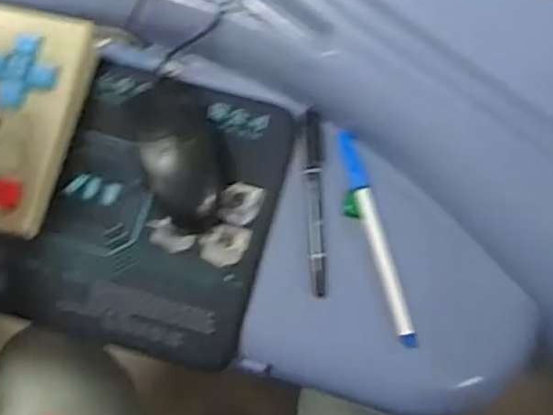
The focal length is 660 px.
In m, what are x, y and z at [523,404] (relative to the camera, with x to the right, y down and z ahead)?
(0.473, 0.378, 1.280)

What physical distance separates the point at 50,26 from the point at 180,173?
0.470 feet

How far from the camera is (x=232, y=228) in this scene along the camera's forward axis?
0.466 m

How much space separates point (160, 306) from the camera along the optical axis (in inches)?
17.62

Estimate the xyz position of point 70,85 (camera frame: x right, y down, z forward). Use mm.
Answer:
(-148, -88, 466)

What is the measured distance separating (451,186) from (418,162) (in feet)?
0.092

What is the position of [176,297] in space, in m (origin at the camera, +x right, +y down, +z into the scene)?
(-0.068, 0.062, 0.449)

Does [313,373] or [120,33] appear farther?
[120,33]

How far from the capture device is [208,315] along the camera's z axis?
448 millimetres

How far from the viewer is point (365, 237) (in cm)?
46.7

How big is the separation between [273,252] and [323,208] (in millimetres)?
48

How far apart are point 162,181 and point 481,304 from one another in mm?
244

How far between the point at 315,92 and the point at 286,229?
0.105 metres

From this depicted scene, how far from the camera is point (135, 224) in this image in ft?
1.519

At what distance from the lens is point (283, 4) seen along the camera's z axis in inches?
18.22

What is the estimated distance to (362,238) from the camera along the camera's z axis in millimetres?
467

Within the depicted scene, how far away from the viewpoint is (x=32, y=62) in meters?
0.461

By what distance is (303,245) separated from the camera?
1.517 feet

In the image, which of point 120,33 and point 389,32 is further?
point 120,33

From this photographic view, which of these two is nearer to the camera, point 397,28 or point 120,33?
point 397,28
